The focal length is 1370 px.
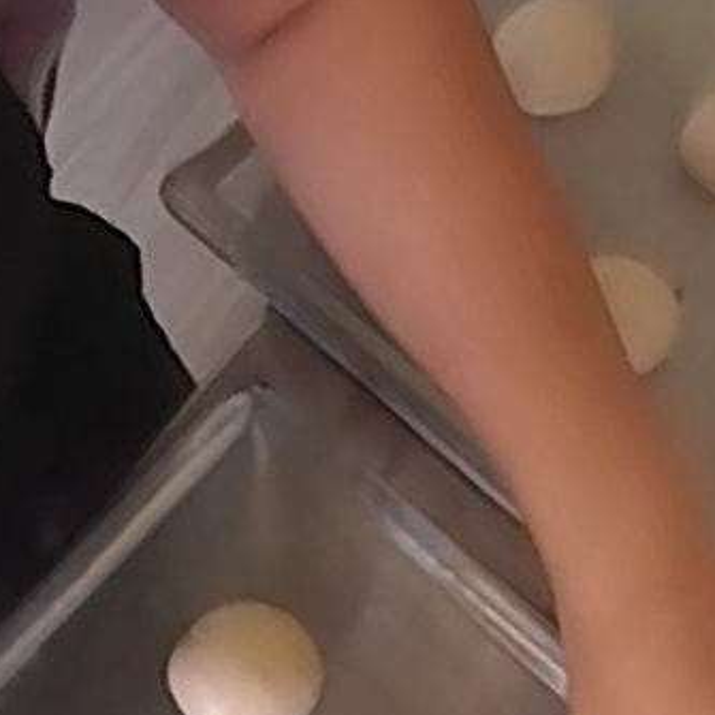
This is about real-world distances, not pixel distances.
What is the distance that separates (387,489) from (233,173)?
0.121m

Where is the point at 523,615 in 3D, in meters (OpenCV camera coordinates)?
(0.052, 0.081, 0.430)

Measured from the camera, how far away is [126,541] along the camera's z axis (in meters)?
0.446

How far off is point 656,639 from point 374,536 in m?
0.131

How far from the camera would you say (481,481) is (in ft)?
1.463

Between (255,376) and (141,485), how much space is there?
0.051 m

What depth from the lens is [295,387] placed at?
0.462 metres

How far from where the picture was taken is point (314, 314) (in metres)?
0.466

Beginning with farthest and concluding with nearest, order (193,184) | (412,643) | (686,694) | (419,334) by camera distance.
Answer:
1. (193,184)
2. (412,643)
3. (419,334)
4. (686,694)

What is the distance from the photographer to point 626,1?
521 mm

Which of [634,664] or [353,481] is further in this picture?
[353,481]

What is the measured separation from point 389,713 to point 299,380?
0.367ft

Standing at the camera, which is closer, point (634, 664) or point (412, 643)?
point (634, 664)

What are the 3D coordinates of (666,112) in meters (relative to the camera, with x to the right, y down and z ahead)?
(0.113, -0.090, 0.497)

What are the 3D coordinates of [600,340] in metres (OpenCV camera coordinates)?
(0.064, -0.004, 0.359)

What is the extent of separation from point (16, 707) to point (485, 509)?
0.519ft

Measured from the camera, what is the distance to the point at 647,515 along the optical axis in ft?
1.126

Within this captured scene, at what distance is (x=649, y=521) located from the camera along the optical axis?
34.3 centimetres

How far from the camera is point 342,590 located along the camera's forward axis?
1.446ft

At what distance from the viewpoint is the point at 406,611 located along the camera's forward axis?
43.7 cm

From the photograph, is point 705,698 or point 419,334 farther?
point 419,334

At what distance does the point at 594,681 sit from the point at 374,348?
0.515 ft

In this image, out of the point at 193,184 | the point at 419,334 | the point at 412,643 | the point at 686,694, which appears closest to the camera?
the point at 686,694
